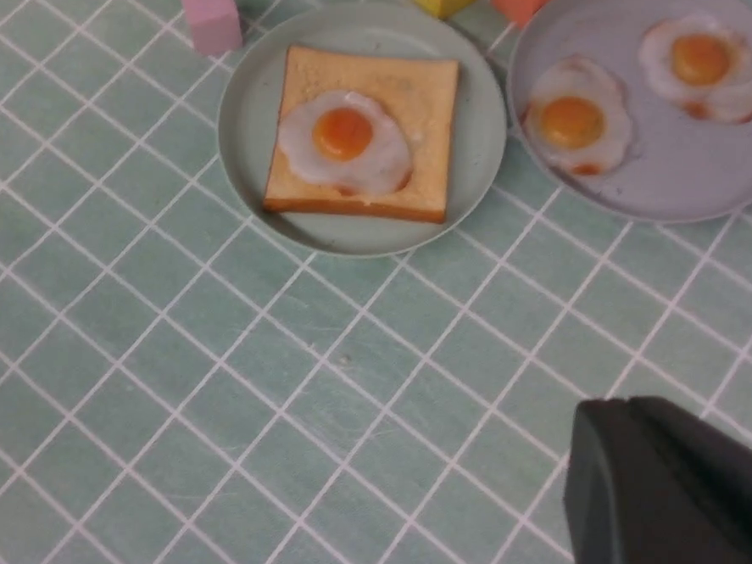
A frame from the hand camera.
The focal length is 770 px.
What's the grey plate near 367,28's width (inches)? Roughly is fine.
7 in

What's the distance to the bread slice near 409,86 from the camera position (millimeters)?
510 mm

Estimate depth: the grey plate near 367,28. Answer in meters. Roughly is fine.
0.54 m

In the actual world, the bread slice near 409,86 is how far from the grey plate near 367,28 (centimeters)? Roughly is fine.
6 cm

